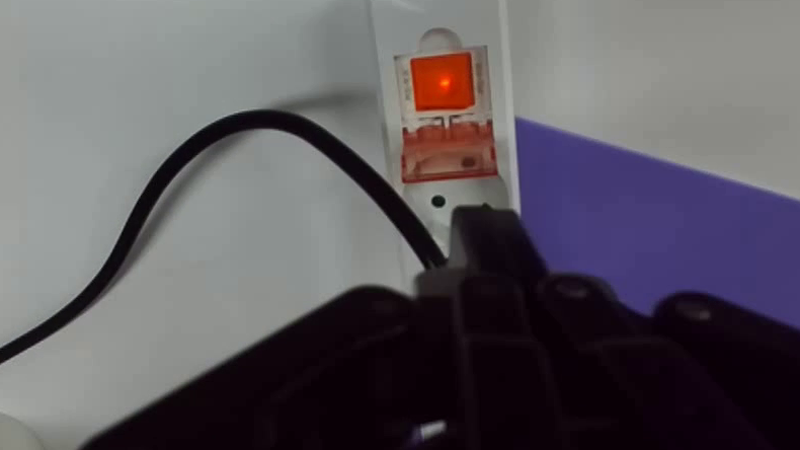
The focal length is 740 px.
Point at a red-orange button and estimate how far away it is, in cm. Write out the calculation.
Pixel: (444, 71)
Edge pixels: (413, 85), (472, 80)
Span in the image = sqrt((472 - 413)**2 + (85 - 80)**2) = 59 px
Actual span ~ 2.1 cm
Distance = focal length * actual span / span in the image = 740 * 2.1 / 59 = 26.3 cm
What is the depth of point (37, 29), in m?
0.31
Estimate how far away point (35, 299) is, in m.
0.36
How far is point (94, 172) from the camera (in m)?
0.33
